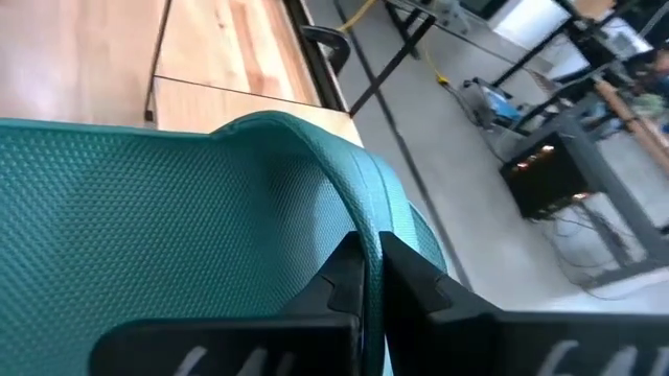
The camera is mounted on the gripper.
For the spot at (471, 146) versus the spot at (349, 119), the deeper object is the spot at (471, 146).
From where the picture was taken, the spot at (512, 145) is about 3.13m away.
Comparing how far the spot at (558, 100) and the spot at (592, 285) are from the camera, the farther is the spot at (558, 100).
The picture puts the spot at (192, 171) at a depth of 0.14m.
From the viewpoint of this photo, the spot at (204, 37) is 0.39m away.
